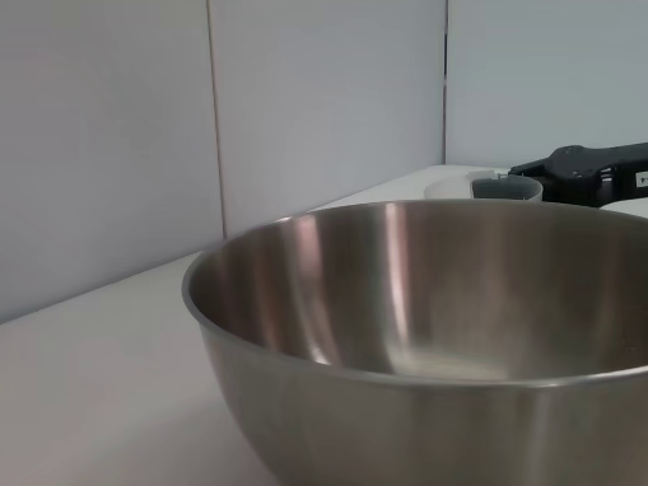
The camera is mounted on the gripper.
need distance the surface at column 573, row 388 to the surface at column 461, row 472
About 0.042 m, straight-line.
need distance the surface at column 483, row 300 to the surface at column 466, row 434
About 0.197 m, straight-line.
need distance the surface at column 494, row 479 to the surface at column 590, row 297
About 0.173 m, straight-line.
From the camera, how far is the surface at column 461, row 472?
Looks like 0.226 m.
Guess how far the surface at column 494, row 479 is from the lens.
0.226 m.
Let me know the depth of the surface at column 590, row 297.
Maybe 0.375 m.
